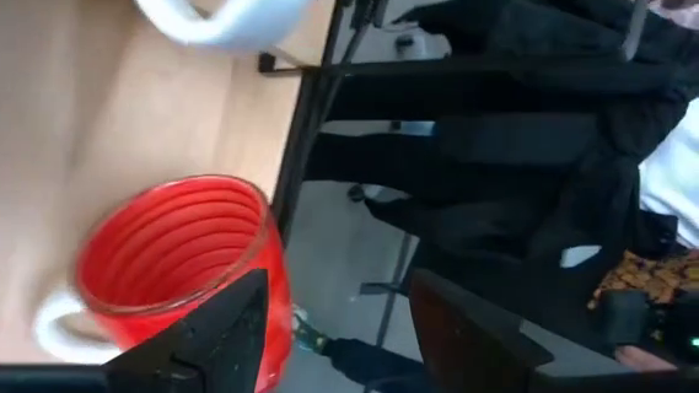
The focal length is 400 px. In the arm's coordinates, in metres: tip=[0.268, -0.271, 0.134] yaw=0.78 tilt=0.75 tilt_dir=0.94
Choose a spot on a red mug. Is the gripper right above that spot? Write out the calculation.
Red mug: at (178, 270)
Spot straight below the gripper: (160, 213)
Gap right in the picture ≈ 0.002 m
Gap up in the picture ≈ -0.029 m
Picture right, in the arm's axes = (cos(yaw), sin(yaw)) = (cos(0.78), sin(0.78)) = (0.711, 0.703)
Picture up, in the arm's axes = (-sin(yaw), cos(yaw)) = (-0.703, 0.711)
Move = gap right * picture right + gap up * picture up = 0.002 * (0.711, 0.703) + (-0.029) * (-0.703, 0.711) = (0.022, -0.019) m
Target = tip + move = (0.268, -0.271) + (0.022, -0.019) = (0.290, -0.290) m
Distance to move = sqrt(0.022^2 + (-0.019)^2) = 0.029 m
Lined up (within 0.02 m)? 0.029 >= 0.02, so no
